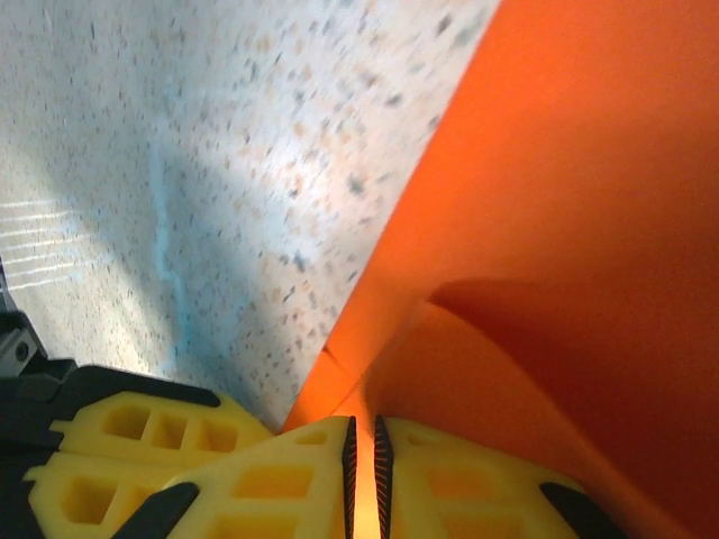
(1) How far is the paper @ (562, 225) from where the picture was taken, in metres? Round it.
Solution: Approx. 0.06 m
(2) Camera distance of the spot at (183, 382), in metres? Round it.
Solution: Approx. 0.18 m
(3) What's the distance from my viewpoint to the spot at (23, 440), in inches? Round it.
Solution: Approx. 4 in
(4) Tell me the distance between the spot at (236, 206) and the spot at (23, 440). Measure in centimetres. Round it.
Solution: Approx. 7 cm
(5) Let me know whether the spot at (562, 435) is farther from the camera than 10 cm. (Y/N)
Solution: N
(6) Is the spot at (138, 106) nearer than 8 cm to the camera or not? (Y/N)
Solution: N
